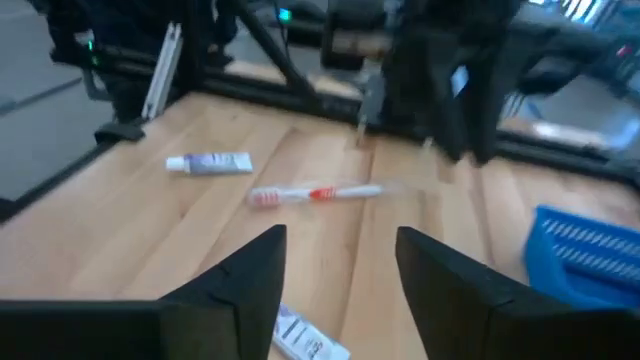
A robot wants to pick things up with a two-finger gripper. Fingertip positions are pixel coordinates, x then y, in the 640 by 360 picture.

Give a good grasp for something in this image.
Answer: [[206, 152], [220, 183]]

